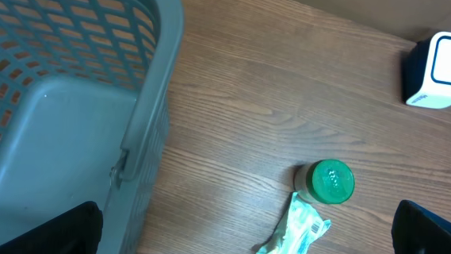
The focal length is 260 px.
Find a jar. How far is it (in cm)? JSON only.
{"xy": [325, 177], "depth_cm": 37.3}
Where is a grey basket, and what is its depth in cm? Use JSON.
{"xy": [83, 37], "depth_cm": 30.2}
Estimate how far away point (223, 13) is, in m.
0.522
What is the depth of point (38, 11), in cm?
26.3
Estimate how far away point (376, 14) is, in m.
0.525
